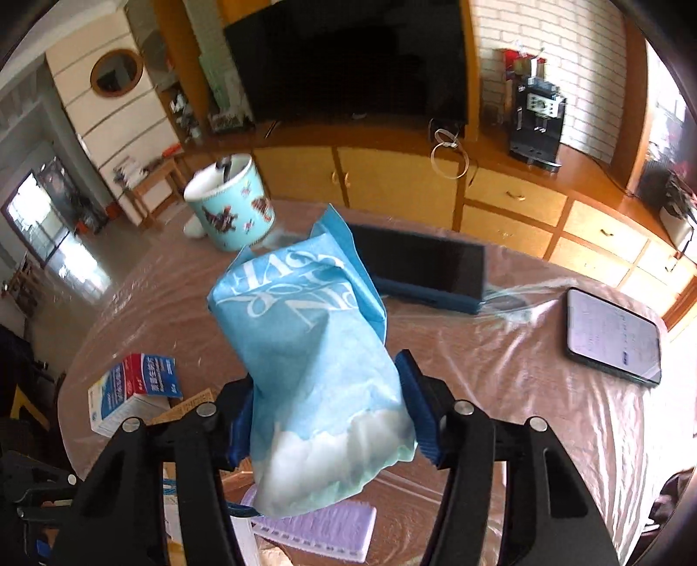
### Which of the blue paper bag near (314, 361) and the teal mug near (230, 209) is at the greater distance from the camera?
teal mug

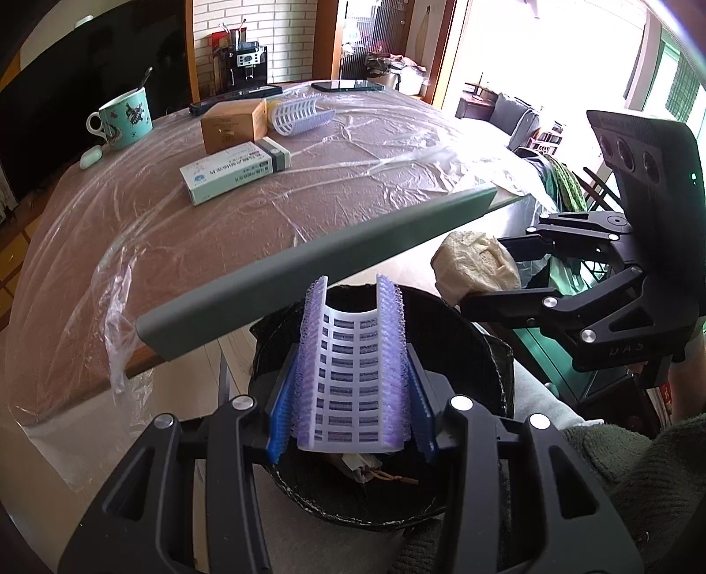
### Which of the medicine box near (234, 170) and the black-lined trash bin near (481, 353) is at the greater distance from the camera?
black-lined trash bin

